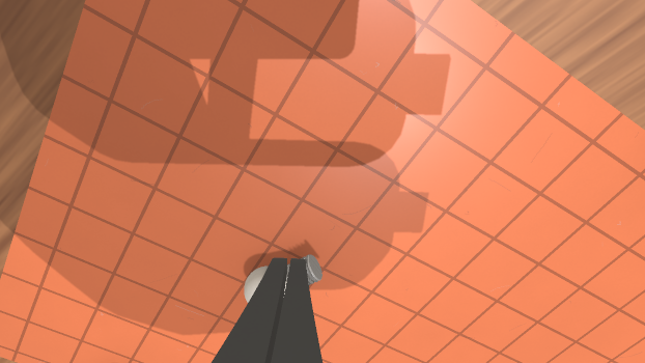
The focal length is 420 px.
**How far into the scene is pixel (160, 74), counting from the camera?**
The depth is 14.5 centimetres.

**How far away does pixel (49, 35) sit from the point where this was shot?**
Around 14.0 centimetres.

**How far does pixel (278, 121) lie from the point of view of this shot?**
15.4 centimetres or so.

